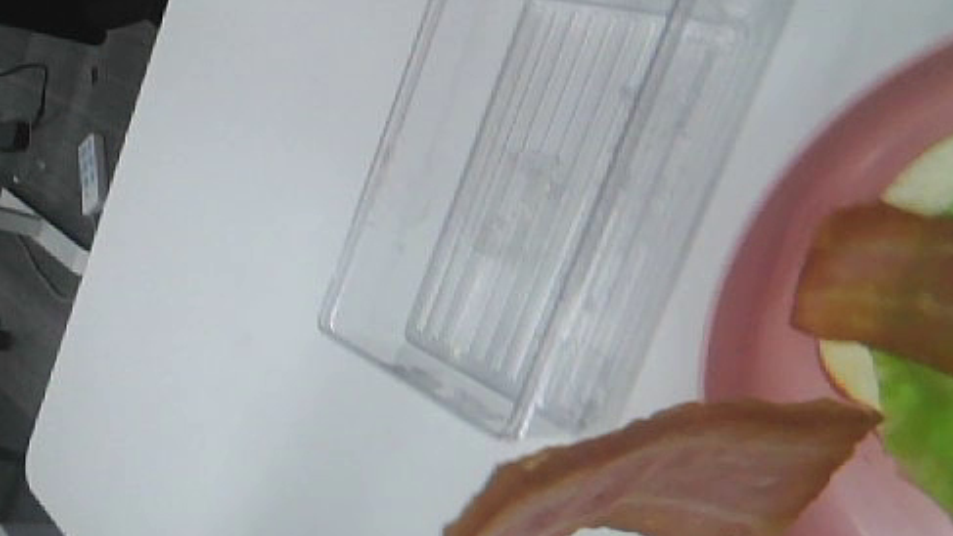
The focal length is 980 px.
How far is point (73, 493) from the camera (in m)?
0.719
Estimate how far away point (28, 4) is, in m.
1.521
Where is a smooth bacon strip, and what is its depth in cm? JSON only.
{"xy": [942, 292], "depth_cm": 28.8}
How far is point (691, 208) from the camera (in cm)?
38.5
